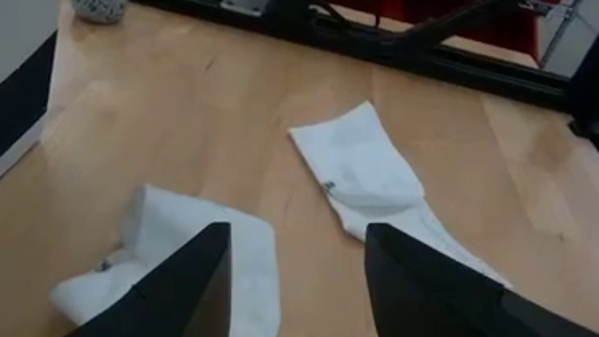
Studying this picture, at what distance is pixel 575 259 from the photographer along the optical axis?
0.41 meters

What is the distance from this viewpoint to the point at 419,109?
55.2cm

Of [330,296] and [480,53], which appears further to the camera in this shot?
[480,53]

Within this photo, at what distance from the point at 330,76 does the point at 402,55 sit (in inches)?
4.28

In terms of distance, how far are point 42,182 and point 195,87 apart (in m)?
0.19

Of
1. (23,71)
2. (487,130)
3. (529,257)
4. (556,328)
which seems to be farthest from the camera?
(487,130)

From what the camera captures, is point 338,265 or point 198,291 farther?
point 338,265

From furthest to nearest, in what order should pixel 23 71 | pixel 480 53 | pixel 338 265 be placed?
pixel 480 53
pixel 338 265
pixel 23 71

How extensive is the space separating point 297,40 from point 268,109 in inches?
6.74

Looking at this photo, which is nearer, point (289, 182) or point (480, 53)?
point (289, 182)

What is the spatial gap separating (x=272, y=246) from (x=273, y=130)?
0.512 ft

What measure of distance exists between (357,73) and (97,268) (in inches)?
15.45

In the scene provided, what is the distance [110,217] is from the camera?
32.0 cm

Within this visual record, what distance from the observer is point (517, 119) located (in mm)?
591

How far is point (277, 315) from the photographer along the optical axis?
0.29 m

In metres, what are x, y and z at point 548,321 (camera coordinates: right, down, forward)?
(0.031, 0.019, 0.069)

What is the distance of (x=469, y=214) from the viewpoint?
421 mm

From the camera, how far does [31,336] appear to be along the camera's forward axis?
0.24 m

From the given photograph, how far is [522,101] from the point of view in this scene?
0.64m

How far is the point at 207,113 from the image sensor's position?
448mm

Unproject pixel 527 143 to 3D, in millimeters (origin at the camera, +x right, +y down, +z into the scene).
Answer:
(230, -26, 549)

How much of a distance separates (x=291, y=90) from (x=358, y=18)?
24.6cm

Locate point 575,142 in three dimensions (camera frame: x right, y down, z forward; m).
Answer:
(0.293, -0.029, 0.580)
